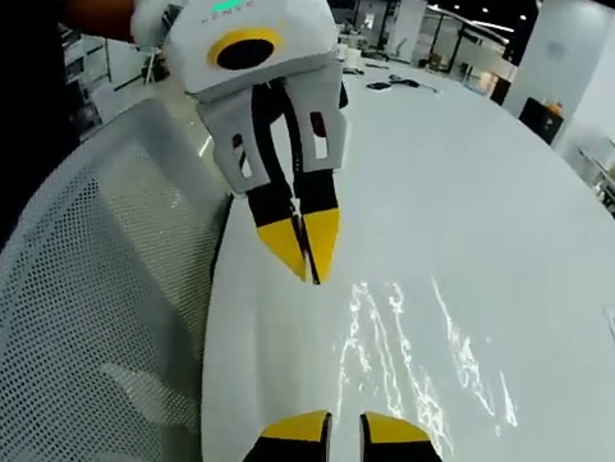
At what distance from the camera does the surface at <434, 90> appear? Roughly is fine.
The distance from the camera to the surface at <434, 90> is 94 centimetres.
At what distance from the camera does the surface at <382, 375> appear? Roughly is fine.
The distance from the camera to the surface at <382, 375> is 18 centimetres.
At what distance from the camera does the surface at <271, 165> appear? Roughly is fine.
The distance from the camera to the surface at <271, 165> is 16 centimetres.
